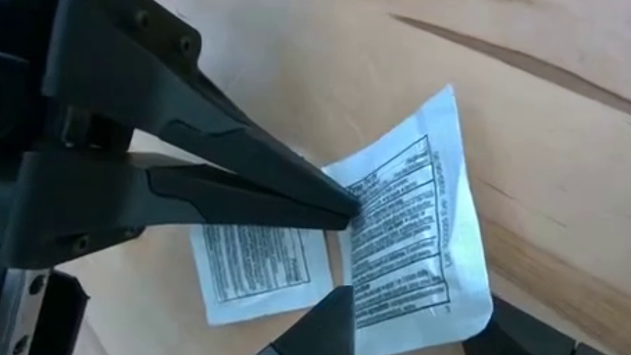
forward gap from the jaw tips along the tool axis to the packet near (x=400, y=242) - 1 centimetre
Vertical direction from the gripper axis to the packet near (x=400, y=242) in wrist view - up
